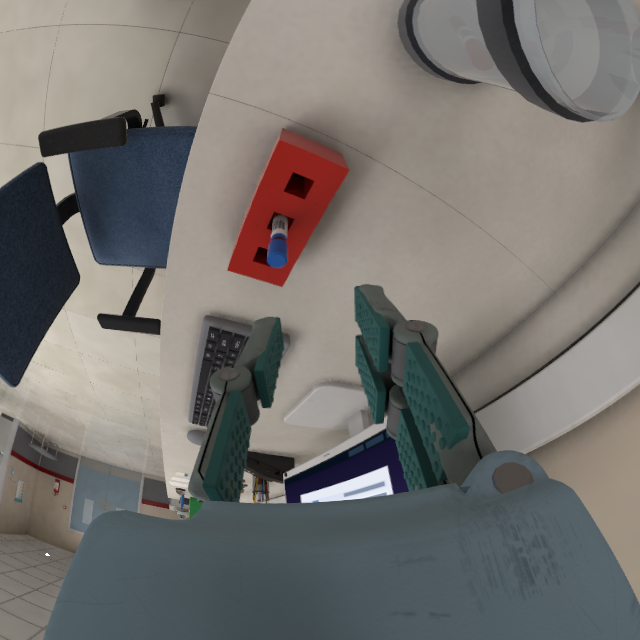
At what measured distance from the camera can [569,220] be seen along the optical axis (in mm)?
293

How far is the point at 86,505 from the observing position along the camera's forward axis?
184.80 inches

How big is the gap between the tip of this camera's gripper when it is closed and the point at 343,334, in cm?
32.6

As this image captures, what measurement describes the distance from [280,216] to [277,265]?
0.06 m

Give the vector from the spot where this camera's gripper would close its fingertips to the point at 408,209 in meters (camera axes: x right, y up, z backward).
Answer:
(0.097, 0.133, -0.164)

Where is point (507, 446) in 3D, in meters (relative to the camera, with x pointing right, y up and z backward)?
(0.317, -0.214, -0.390)

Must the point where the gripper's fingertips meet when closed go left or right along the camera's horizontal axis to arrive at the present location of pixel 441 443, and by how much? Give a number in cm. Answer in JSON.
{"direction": "right", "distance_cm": 2.6}

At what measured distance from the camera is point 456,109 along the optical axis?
8.10 inches

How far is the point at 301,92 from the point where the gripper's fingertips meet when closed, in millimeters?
219

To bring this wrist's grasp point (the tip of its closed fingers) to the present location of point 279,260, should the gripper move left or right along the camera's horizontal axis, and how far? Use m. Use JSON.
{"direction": "left", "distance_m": 0.030}

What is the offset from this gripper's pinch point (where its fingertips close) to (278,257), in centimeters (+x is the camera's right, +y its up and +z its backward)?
(-3.0, 5.8, -7.9)

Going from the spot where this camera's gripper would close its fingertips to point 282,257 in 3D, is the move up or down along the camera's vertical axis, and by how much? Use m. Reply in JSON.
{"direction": "up", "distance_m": 0.058}

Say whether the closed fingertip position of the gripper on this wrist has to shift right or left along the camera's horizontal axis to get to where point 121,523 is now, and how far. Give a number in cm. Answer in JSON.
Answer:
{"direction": "left", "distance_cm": 3.0}

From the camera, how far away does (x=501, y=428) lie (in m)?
0.41

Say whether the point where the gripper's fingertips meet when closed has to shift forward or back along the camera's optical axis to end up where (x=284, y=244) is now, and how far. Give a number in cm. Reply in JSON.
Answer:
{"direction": "forward", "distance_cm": 8.6}

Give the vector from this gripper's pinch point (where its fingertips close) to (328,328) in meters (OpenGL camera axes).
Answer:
(0.013, 0.000, -0.311)

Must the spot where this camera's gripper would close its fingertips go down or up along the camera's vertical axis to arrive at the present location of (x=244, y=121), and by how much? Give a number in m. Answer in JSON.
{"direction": "up", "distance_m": 0.190}

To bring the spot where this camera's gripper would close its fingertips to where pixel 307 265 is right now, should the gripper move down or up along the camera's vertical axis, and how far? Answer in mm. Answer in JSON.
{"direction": "up", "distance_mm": 78}
